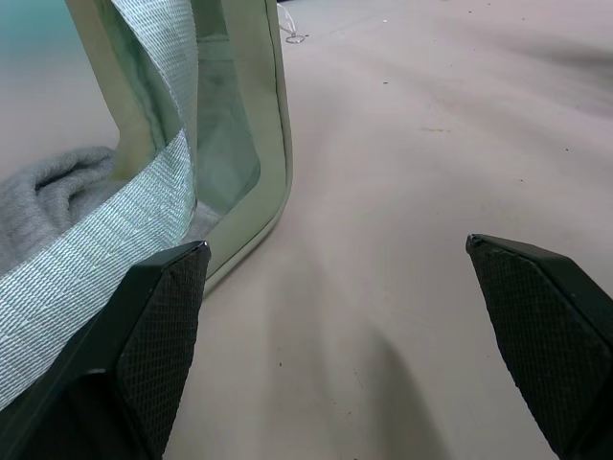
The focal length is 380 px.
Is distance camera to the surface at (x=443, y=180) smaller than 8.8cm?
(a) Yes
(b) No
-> b
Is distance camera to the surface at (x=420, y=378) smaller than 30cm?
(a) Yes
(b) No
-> a
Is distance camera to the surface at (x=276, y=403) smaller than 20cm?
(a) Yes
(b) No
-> a
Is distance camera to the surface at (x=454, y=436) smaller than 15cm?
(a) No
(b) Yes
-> b
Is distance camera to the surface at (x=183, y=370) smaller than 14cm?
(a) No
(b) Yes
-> b
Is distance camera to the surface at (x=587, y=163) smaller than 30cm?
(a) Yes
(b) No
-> a
